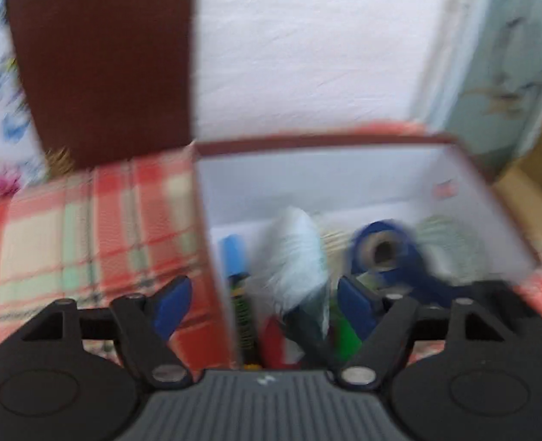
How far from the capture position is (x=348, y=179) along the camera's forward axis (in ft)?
1.035

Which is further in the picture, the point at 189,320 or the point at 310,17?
the point at 310,17

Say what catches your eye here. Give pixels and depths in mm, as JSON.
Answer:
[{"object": "brown-rimmed box", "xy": [315, 141], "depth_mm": 265}]

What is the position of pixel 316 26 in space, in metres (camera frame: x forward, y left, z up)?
(0.390, -0.066, 0.272)

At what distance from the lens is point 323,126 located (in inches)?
21.13

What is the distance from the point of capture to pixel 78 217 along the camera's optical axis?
0.975 ft

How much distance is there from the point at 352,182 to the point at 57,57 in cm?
34.0

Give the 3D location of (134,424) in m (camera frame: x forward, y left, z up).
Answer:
(0.045, 0.024, -0.037)

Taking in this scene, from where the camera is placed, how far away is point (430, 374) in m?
0.057

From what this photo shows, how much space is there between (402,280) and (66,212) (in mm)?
336

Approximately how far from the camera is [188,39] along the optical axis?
0.311 meters

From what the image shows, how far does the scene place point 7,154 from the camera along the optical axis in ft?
0.921

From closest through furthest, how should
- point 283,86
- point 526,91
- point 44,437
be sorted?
point 44,437 < point 283,86 < point 526,91

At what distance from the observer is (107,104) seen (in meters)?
0.315

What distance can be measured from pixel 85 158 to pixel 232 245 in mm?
225

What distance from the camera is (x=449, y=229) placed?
1.027 feet

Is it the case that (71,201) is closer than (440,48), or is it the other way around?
(71,201)

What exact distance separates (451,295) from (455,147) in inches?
8.33
